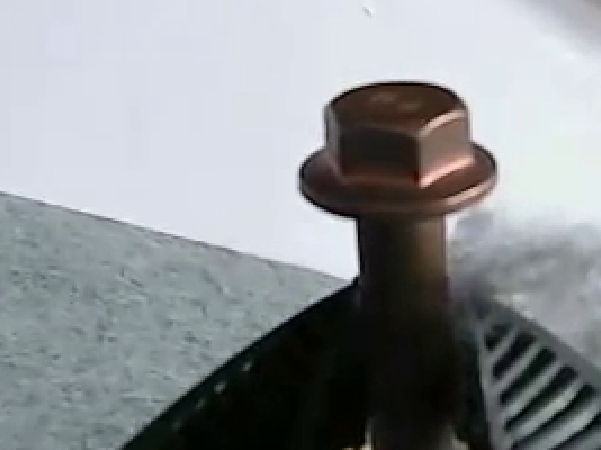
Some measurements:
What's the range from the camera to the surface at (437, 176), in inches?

Depth: 4.6 in.

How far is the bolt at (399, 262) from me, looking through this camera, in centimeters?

Looks like 12.1 cm.

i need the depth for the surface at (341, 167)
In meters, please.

About 0.120 m from the camera.

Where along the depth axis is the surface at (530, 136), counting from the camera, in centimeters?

I'd estimate 60.2 cm.

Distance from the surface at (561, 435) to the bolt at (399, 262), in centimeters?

Just about 2.9 cm.

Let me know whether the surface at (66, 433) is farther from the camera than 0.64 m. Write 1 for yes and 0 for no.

0

